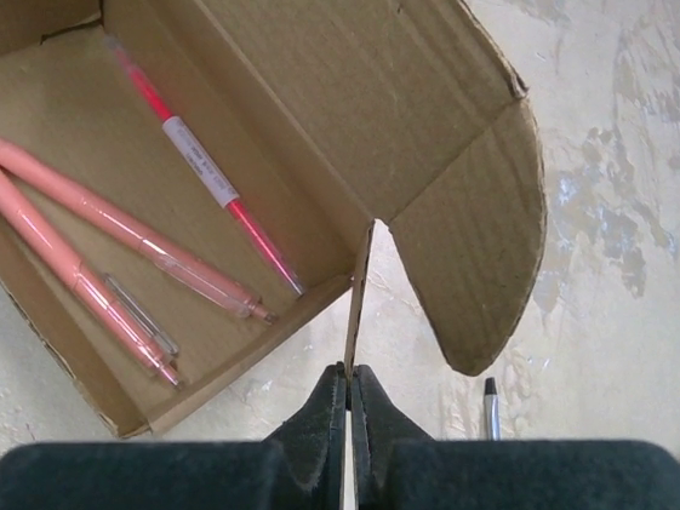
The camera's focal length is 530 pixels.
From the viewpoint of this photo, the red pen at pixel (198, 164) is 252 millimeters away.
The range from the camera to point (398, 135) is 100 millimeters.
In this photo, of point (244, 402) and point (464, 89), the more distant one is point (244, 402).
The distance from the camera to point (378, 316) is 275 millimeters.
Taking depth into account, point (95, 63) and the red pen at pixel (198, 164) are 67 millimeters apart.
